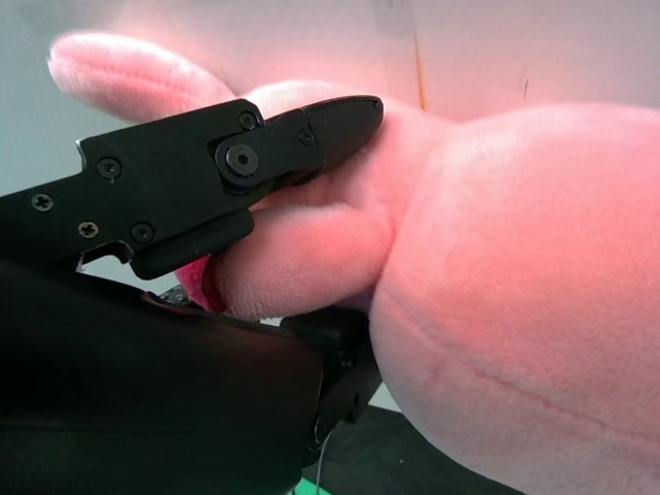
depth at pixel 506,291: 8.0 centimeters
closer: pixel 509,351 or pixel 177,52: pixel 509,351
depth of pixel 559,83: 11.5 centimeters
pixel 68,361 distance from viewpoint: 5.5 centimeters
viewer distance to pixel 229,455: 6.9 centimeters
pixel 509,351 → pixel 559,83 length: 8.2 centimeters
